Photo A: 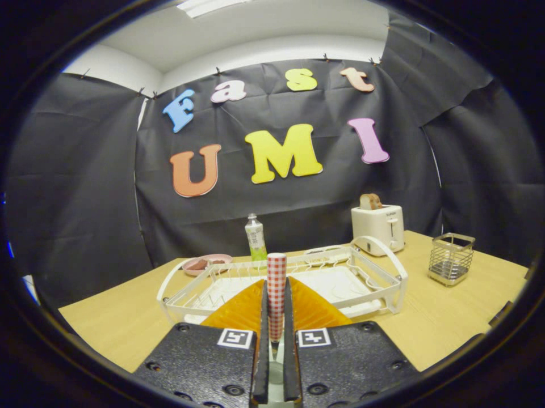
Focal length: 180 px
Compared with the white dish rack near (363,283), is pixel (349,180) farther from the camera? Yes.
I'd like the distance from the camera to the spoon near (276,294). 115 millimetres.
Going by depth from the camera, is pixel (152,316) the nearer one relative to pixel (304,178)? Yes.
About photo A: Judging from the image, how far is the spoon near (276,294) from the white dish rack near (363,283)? 334 millimetres.
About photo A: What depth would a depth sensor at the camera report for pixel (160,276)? 564 millimetres.
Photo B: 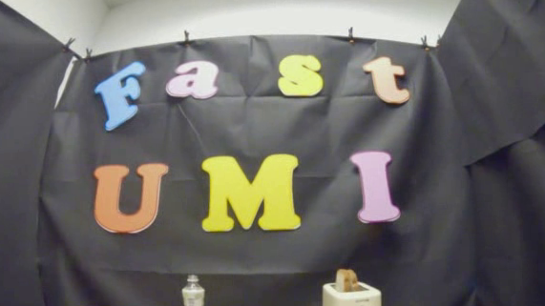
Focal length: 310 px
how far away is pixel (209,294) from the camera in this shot 920 millimetres.
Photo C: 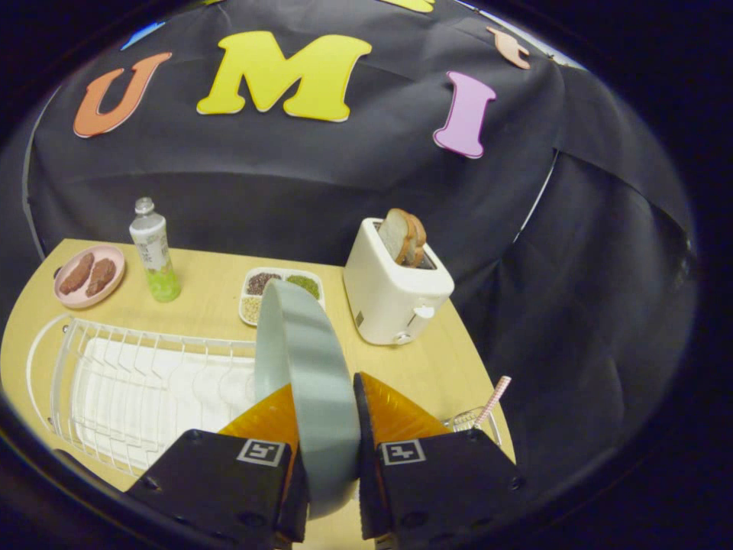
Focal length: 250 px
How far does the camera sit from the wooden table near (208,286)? 442 millimetres.
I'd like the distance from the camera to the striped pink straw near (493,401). 248 millimetres.
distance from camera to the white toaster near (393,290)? 368 millimetres.
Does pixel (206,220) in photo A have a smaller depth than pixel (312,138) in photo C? No.
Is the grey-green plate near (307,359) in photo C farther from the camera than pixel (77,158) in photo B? No.
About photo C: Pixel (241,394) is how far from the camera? 284 millimetres.
